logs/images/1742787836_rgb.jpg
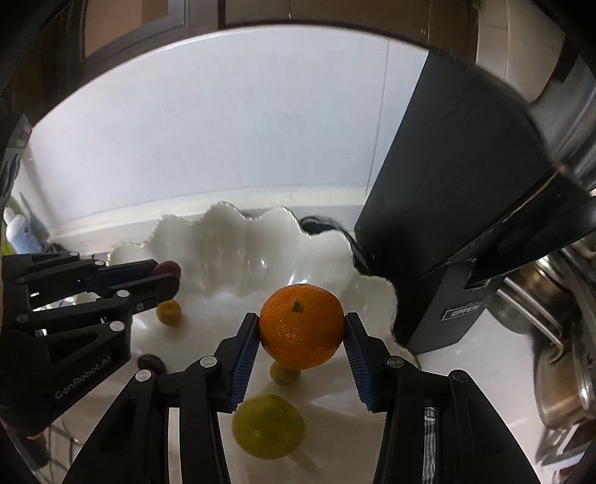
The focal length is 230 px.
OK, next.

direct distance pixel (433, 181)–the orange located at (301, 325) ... 4.2 inches
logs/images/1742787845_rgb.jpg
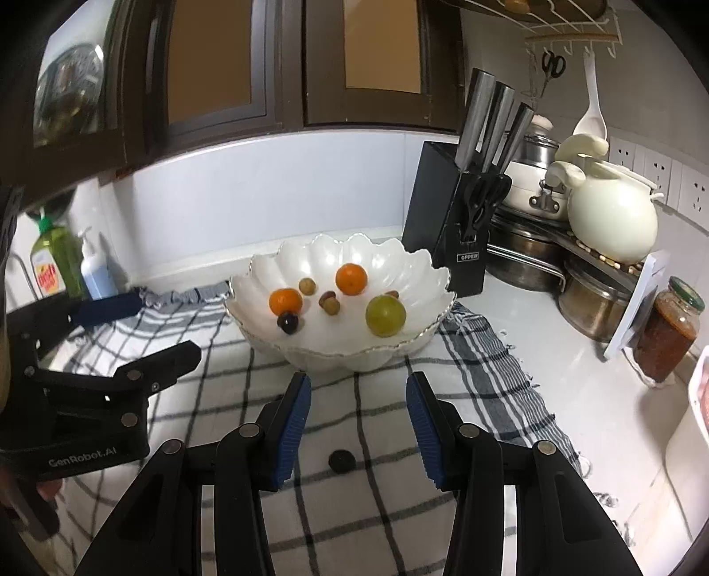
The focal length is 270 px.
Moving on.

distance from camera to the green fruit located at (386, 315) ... 12.2 inches
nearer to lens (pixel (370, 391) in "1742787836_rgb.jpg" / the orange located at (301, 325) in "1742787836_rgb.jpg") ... Pixel (370, 391) in "1742787836_rgb.jpg"
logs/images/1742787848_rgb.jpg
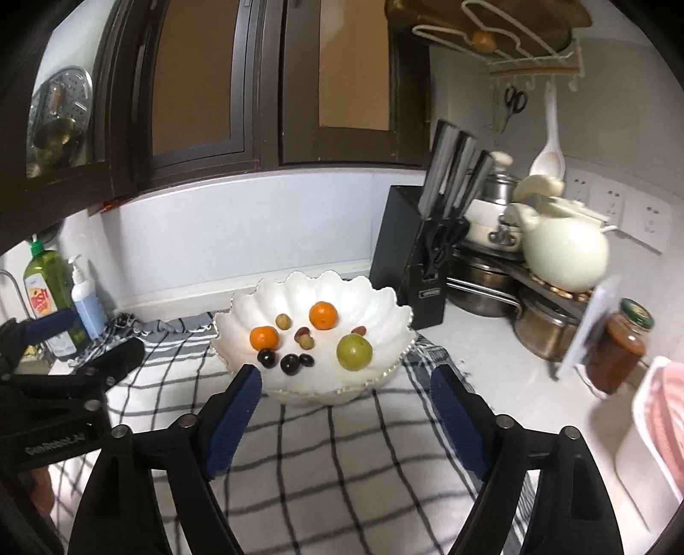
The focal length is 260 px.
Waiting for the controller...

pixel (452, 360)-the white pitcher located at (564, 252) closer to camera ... The white pitcher located at (564, 252)
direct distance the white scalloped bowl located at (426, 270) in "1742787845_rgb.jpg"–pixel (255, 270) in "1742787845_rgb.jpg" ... 9.7 inches
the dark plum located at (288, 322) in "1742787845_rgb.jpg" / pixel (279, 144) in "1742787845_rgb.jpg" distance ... 11.7 inches
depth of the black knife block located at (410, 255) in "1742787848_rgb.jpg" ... 15.0 inches
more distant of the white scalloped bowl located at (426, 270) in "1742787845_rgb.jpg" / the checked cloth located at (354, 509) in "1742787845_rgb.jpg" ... The white scalloped bowl
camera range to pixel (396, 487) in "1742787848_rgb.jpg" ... 8.2 inches
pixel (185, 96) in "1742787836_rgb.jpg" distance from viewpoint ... 6.6 inches
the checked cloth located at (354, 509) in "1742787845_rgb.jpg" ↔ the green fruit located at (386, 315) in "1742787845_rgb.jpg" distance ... 8.1 inches
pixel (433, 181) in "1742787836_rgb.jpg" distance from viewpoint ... 4.4 inches
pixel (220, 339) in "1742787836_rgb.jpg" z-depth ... 7.5 inches
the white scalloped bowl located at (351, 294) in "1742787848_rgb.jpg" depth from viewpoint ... 18.3 inches
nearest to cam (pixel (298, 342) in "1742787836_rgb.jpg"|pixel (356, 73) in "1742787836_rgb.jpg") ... Pixel (298, 342) in "1742787836_rgb.jpg"
